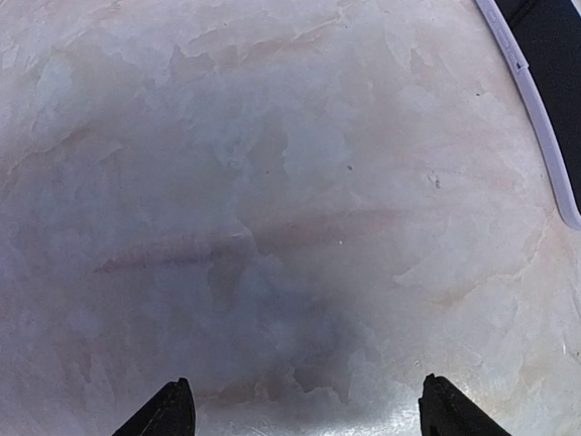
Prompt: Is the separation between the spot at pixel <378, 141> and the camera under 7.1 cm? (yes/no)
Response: no

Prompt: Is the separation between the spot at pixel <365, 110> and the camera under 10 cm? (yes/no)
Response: no

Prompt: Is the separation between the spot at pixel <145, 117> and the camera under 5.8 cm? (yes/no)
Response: no

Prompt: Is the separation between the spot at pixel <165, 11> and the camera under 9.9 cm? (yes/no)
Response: no

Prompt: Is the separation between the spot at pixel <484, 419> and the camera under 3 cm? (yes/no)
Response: no

